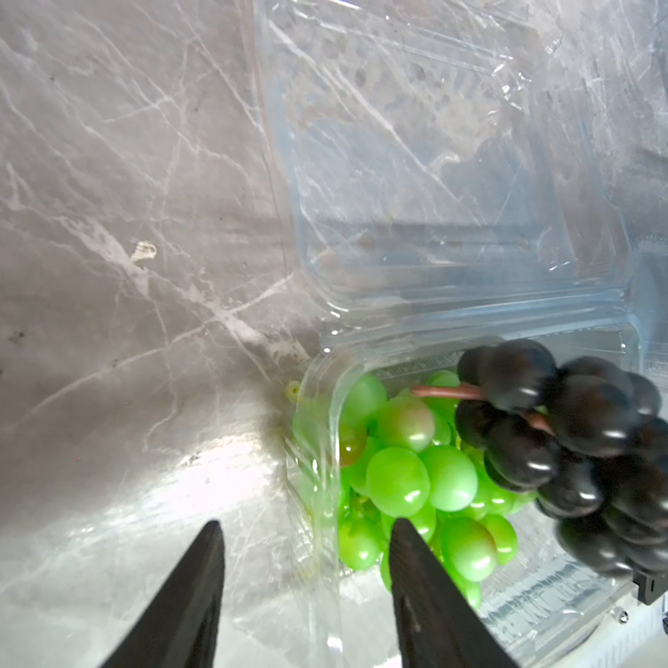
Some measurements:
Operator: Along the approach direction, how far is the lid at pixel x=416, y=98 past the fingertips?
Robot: 132 millimeters.
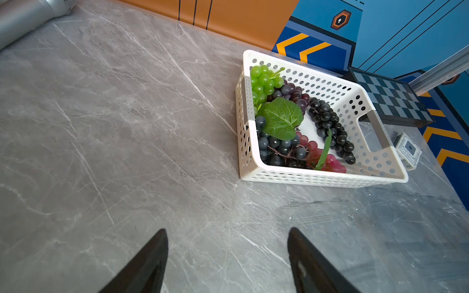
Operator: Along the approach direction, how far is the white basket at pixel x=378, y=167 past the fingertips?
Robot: 201 millimeters.
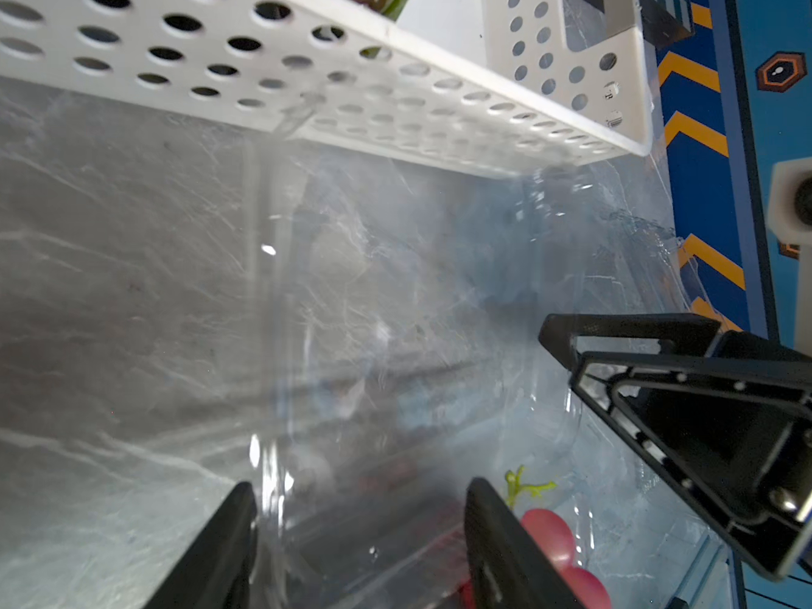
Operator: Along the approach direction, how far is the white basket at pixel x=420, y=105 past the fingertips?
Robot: 84 millimeters.
